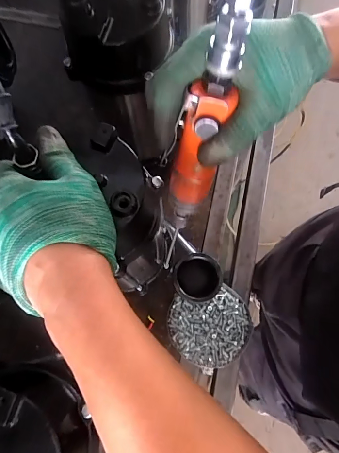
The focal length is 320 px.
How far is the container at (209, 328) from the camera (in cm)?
54.5
